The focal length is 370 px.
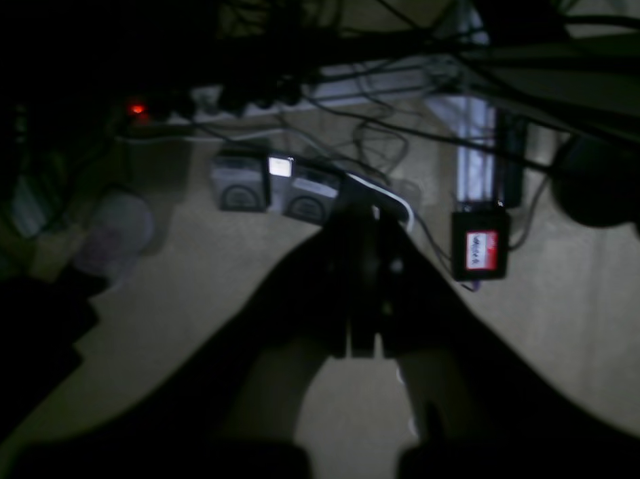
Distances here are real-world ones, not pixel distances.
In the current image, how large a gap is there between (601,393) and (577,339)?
0.192 metres

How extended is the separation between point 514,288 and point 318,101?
0.559 metres

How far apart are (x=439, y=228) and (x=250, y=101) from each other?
0.395 m

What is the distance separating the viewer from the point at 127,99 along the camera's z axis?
59.0 cm

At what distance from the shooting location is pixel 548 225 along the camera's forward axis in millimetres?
686

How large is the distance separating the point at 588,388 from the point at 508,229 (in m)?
0.548

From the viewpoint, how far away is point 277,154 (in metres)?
0.657

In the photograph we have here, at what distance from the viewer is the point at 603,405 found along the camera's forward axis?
2.767 ft

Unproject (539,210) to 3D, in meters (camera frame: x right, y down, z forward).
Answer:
(0.429, -0.057, 0.677)

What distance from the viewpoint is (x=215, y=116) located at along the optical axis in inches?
23.50

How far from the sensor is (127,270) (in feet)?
2.538

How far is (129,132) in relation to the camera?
0.654 m

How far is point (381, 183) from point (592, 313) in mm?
559

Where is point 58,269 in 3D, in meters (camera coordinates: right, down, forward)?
(-0.521, 0.062, 0.799)

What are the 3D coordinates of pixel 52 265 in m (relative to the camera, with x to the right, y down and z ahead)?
(-0.533, 0.052, 0.798)

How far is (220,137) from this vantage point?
667mm

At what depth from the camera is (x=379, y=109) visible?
2.008ft

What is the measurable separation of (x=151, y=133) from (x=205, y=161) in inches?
3.83
